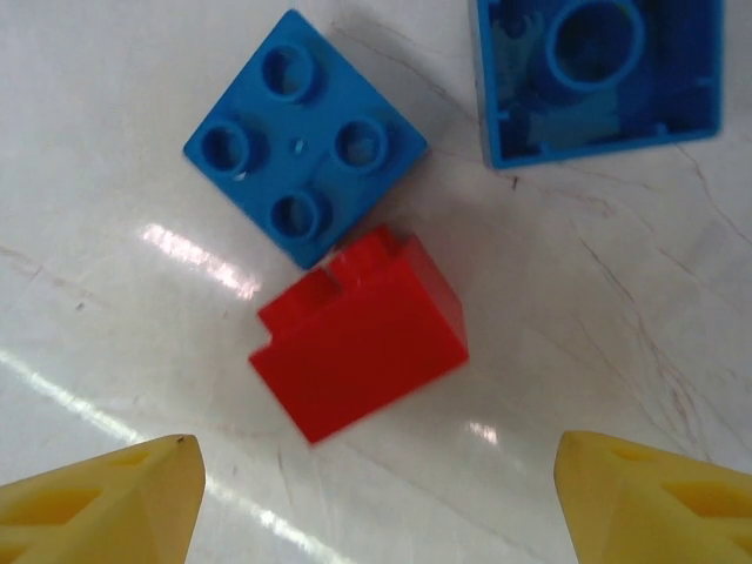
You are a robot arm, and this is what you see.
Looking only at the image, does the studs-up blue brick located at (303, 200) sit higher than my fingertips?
yes

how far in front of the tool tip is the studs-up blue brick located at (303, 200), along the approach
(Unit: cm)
approx. 0.8 cm

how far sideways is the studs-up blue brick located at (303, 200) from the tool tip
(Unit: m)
left by 0.013 m

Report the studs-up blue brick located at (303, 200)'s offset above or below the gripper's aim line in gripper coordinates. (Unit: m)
up by 0.051 m

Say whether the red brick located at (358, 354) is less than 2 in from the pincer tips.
yes

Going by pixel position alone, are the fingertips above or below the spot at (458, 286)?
below

